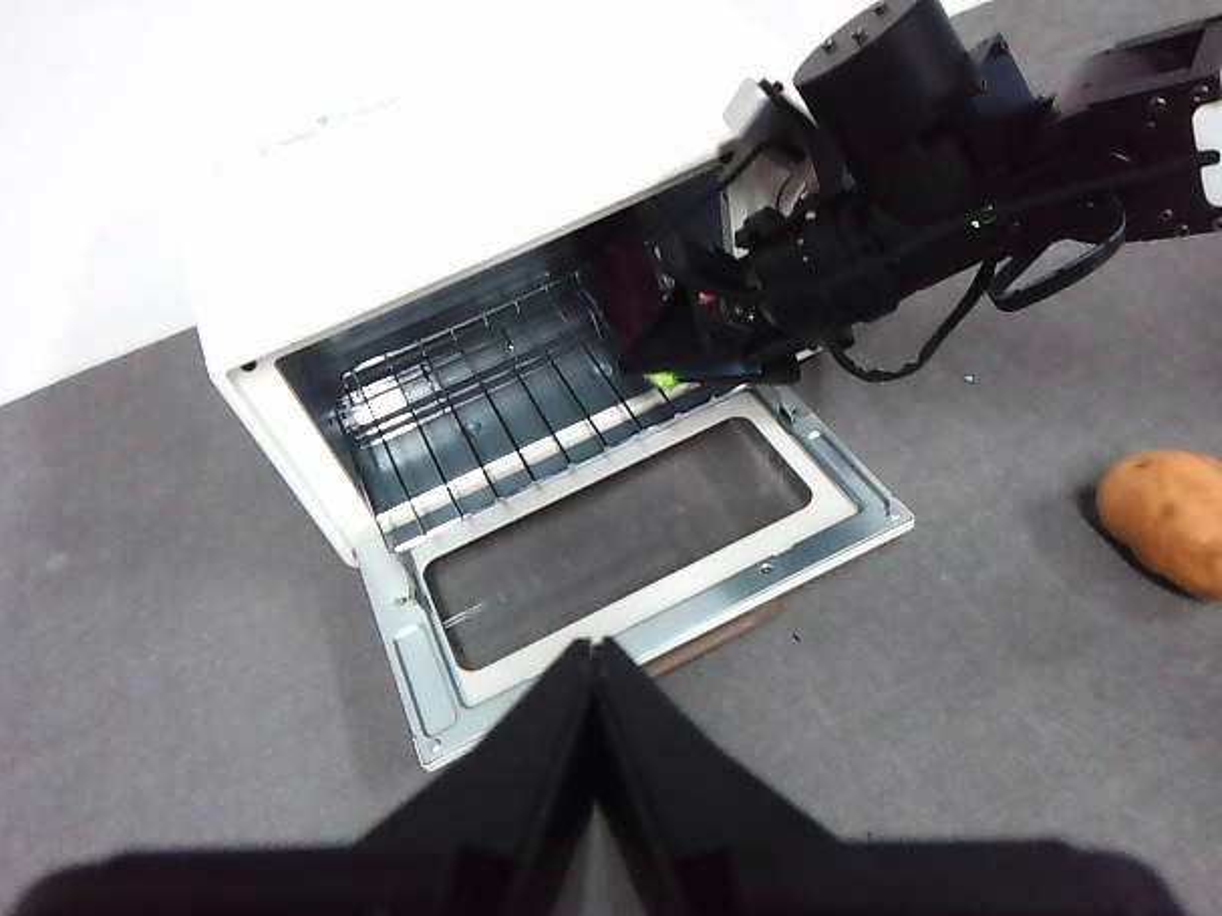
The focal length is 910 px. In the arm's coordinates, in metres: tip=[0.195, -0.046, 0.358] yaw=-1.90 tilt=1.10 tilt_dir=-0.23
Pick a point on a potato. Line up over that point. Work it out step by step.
Potato: pixel (1156, 494)
Going straight down, the gripper lands: below the picture
Gap right in the picture ≈ 0.232 m
Gap up in the picture ≈ 0.249 m
Picture right, in the arm's axes = (cos(yaw), sin(yaw)) = (cos(-1.90), sin(-1.90)) = (-0.323, -0.946)
Picture up, in the arm's axes = (-sin(yaw), cos(yaw)) = (0.946, -0.323)
Move = gap right * picture right + gap up * picture up = 0.232 * (-0.323, -0.946) + 0.249 * (0.946, -0.323) = (0.161, -0.300) m
Goal = tip + move = (0.195, -0.046) + (0.161, -0.300) = (0.356, -0.346) m
Distance to move = sqrt(0.161^2 + (-0.300)^2) = 0.340 m
Already lined up (within 0.02 m)? 0.340 >= 0.02, so no
